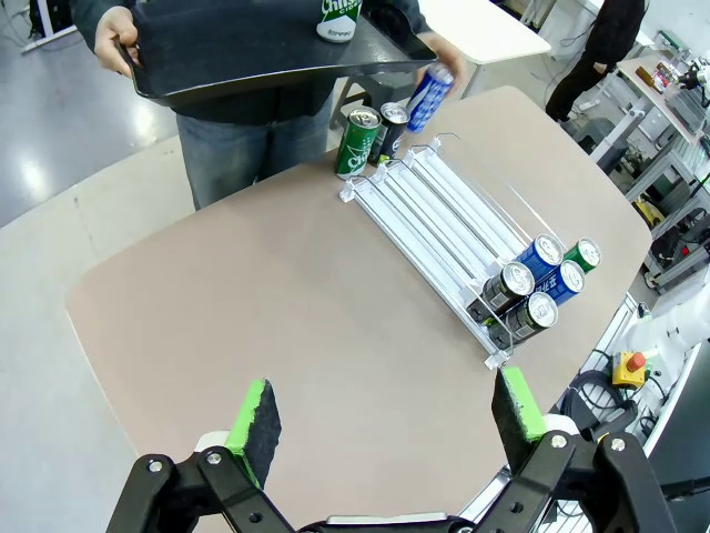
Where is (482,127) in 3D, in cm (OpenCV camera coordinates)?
(29.7, -33.6, 86.5)

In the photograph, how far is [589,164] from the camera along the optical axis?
0.932 meters

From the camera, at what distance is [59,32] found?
6.249 ft

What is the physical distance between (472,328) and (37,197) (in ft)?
6.193

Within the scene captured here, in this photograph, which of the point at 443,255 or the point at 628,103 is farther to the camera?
the point at 628,103

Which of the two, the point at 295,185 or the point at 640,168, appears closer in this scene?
the point at 295,185

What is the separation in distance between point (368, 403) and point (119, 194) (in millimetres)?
1541

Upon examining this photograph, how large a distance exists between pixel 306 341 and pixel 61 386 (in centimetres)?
119.0

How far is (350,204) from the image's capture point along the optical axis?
26.37 inches

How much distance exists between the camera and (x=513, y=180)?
80.4cm

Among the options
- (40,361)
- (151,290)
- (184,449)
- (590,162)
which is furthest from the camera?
(40,361)

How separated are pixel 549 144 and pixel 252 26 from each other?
0.784 m

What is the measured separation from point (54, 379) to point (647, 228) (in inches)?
77.59

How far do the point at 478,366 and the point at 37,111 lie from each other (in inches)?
97.20

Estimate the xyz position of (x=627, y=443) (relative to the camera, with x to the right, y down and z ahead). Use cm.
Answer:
(7.3, 4.6, 8.3)

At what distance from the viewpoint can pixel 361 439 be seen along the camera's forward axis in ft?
1.656

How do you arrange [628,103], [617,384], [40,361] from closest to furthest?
[617,384] < [40,361] < [628,103]

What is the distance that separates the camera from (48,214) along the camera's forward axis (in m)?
1.402

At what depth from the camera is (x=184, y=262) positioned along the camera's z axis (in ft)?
1.824

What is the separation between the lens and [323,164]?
0.695m

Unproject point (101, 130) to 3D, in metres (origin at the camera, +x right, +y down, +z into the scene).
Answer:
(-1.277, -0.710, 1.662)

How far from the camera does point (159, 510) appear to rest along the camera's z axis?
0.079 m

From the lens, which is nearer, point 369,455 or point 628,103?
point 369,455
